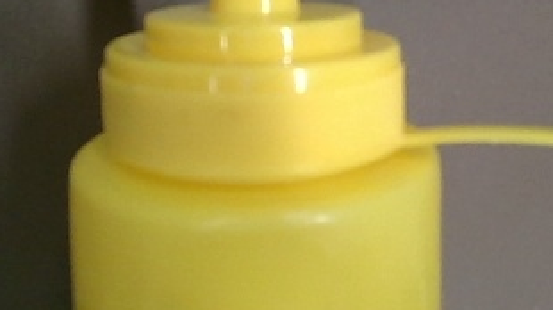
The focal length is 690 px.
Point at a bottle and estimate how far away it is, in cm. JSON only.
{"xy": [254, 207], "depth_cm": 8.1}
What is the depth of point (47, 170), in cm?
14.0
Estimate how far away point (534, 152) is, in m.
0.205
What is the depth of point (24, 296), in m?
0.144
